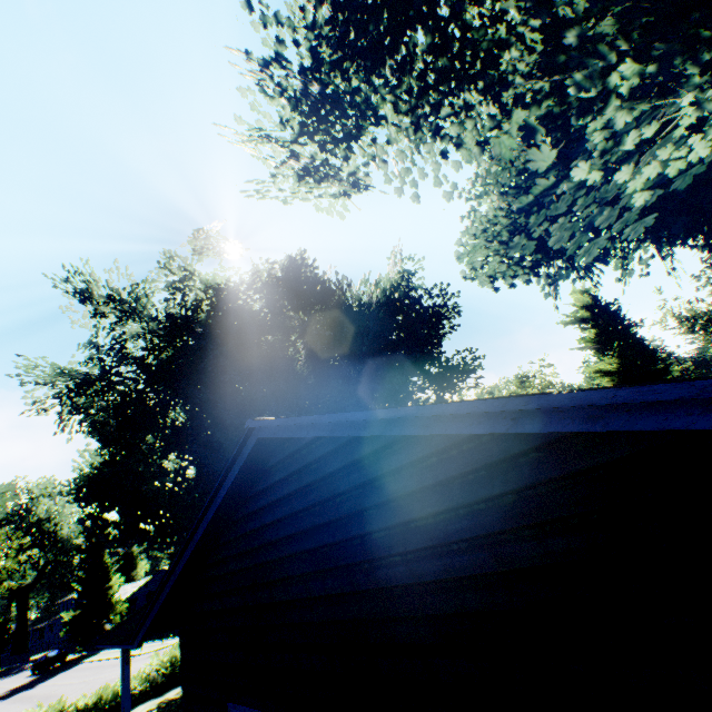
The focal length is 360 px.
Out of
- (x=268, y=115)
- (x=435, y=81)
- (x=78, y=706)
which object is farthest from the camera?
(x=78, y=706)

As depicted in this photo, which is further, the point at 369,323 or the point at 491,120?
the point at 369,323

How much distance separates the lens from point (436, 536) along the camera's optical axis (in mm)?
2953

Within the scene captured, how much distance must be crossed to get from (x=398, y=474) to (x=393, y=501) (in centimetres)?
26

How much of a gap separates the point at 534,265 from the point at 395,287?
39.9 ft

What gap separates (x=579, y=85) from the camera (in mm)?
4828

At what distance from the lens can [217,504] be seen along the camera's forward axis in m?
4.91

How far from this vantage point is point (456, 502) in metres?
2.85

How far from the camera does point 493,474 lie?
2.65 m

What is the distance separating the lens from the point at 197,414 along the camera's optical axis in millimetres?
20828

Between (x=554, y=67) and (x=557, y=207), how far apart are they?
362 centimetres

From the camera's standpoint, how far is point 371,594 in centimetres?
341

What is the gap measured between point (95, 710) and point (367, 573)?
846 inches

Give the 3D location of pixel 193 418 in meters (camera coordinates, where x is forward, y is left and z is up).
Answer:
(19.31, 8.84, -3.41)

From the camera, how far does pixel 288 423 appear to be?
11.9 feet

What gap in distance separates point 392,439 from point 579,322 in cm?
4130

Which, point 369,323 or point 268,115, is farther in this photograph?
point 369,323

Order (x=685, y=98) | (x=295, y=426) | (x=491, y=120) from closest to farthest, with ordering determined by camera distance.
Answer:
1. (x=295, y=426)
2. (x=685, y=98)
3. (x=491, y=120)

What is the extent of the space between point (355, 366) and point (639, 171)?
62.9 feet

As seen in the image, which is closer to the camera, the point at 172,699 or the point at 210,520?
the point at 210,520

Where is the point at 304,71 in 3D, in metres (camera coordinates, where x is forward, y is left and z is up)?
(7.86, 1.14, 6.27)

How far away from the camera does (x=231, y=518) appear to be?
5.61 meters

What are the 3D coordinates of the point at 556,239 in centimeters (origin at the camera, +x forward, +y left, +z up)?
(862, -487, 282)
